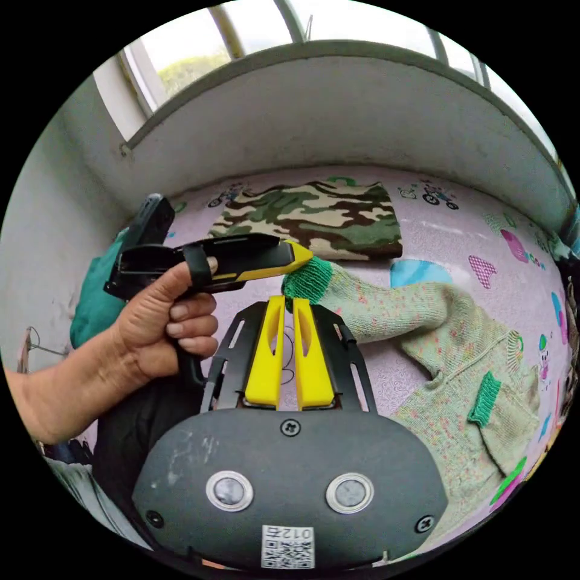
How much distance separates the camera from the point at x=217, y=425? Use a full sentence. From the viewpoint of this photo, the point at x=217, y=425 is 4.2 cm away.
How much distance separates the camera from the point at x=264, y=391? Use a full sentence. From the viewpoint of this photo, the point at x=264, y=391 is 6.0 cm away.
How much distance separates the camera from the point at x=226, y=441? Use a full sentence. From the viewpoint of this photo, the point at x=226, y=441 is 3.7 cm away.
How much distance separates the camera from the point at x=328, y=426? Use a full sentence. From the viewpoint of this photo, the point at x=328, y=426 is 4.3 cm away.
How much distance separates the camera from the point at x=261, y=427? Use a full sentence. From the viewpoint of this photo, the point at x=261, y=427 is 4.3 cm away.
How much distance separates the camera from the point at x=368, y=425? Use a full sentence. From the viewpoint of this photo, the point at x=368, y=425 is 4.2 cm away.
